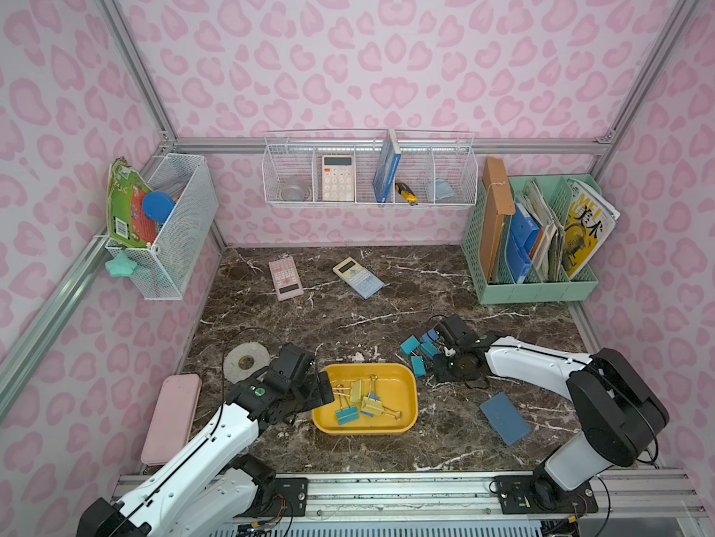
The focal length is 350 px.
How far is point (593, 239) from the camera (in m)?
0.98
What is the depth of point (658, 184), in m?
0.84
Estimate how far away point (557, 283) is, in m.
1.04
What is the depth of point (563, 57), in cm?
82.8
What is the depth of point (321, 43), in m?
0.81
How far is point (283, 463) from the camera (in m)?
0.80
